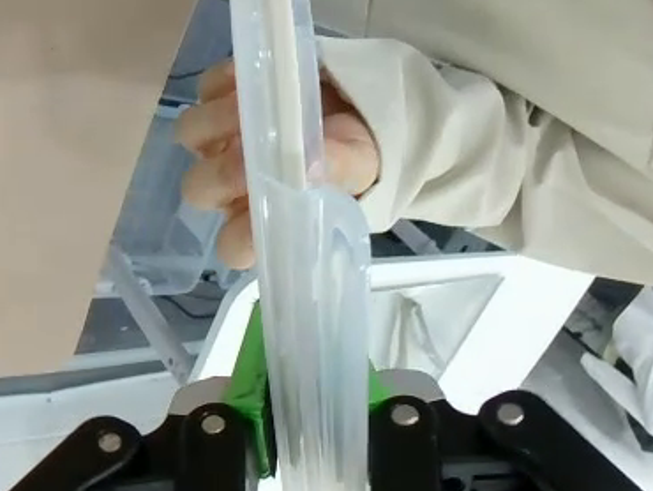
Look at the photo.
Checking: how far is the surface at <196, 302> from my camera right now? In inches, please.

Estimated at 72.1 in.

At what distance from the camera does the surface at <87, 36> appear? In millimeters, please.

383 mm, roughly.

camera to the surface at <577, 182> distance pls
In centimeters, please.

It's roughly 39.1 cm from the lens.

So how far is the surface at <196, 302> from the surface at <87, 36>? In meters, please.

Somewhere around 1.495 m.

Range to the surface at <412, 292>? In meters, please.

I'd say 0.992 m.

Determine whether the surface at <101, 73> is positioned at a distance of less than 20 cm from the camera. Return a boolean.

False

